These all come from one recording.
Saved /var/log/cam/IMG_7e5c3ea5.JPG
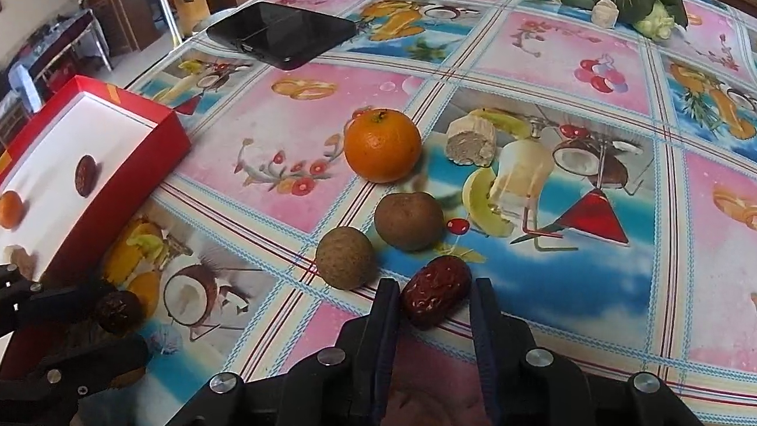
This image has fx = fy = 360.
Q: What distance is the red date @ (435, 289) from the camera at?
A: 11.8 cm
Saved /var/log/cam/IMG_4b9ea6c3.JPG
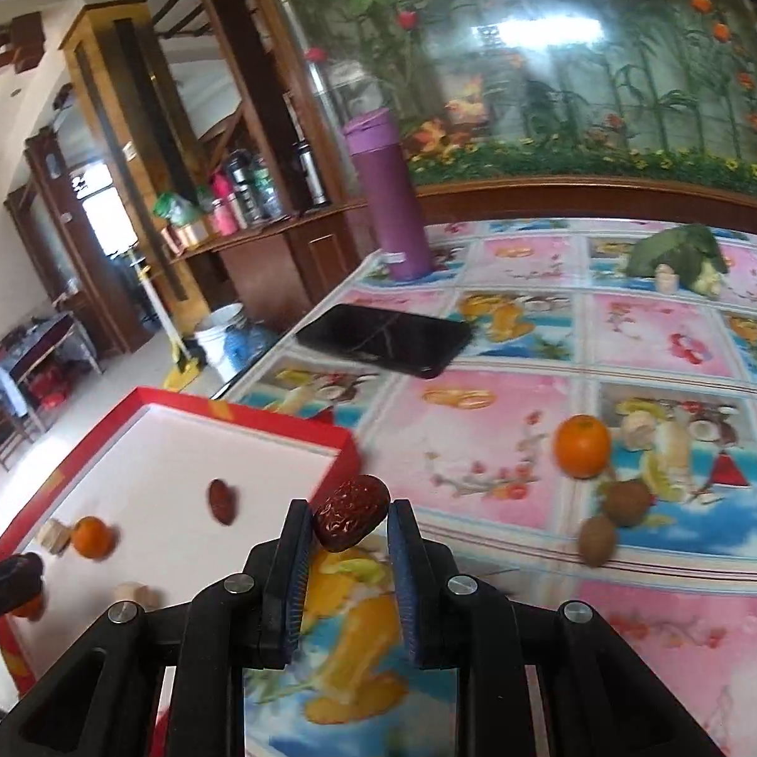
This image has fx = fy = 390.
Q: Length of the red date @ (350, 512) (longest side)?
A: 2.8 cm
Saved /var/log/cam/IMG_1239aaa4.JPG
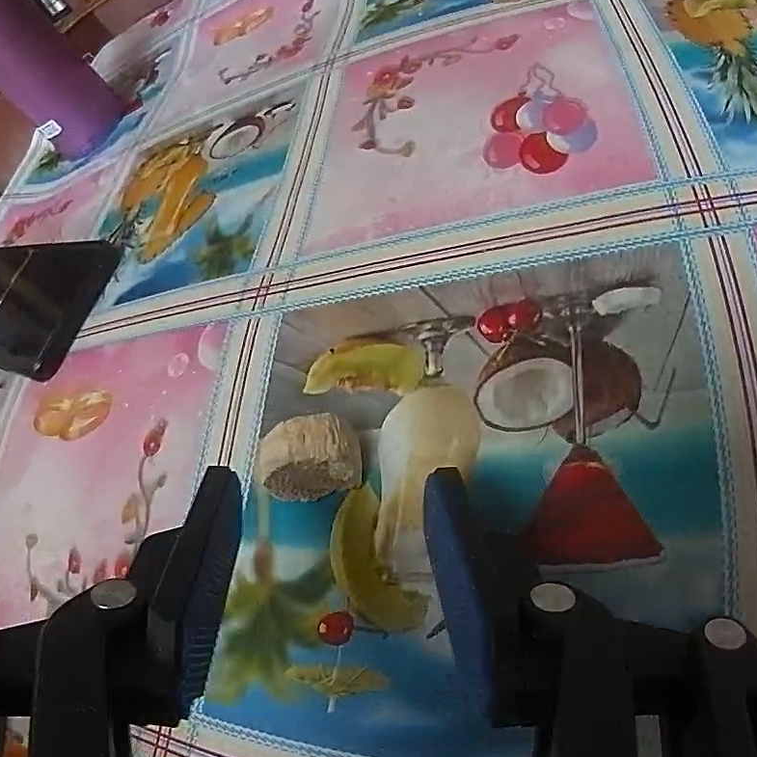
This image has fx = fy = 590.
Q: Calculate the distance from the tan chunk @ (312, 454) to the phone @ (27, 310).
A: 21.2 cm
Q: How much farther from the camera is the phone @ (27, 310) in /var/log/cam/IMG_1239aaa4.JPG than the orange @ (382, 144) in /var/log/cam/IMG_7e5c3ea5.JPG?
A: 13.0 cm
